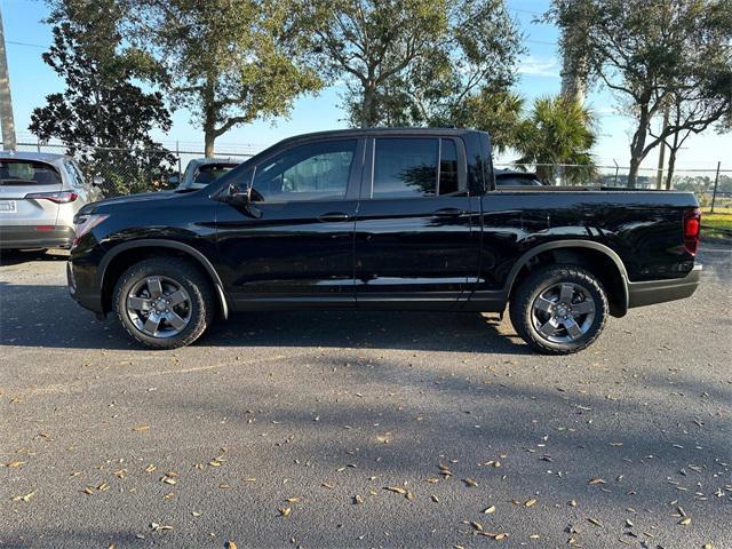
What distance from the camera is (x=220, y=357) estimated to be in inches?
190

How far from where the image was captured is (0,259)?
9.41 m

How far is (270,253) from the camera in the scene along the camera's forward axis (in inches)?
187

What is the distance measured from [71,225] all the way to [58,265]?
3.57 ft

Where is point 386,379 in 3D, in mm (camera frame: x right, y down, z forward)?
(158, 826, 4348)

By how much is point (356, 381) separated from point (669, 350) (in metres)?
3.02

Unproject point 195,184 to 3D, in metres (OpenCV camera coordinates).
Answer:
(-2.70, -1.42, 8.71)

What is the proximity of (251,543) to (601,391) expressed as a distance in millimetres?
2859

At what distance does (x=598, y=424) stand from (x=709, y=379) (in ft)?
4.93

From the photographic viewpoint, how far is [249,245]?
4.73 metres

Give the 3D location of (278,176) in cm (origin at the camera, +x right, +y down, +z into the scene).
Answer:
(-76, -85, 476)

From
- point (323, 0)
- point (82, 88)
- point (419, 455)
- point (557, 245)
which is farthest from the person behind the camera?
point (82, 88)

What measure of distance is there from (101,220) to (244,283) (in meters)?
1.37

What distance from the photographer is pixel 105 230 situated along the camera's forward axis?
479 centimetres

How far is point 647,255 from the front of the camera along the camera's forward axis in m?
4.79

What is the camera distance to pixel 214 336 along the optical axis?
17.7 feet

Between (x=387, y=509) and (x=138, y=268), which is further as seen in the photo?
(x=138, y=268)

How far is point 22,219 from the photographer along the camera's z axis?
8.15 metres

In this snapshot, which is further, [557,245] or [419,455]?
[557,245]

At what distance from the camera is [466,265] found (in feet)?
15.7

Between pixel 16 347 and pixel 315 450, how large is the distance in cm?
343

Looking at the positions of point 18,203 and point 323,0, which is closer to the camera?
point 18,203

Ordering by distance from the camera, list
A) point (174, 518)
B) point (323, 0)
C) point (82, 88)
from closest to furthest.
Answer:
1. point (174, 518)
2. point (323, 0)
3. point (82, 88)
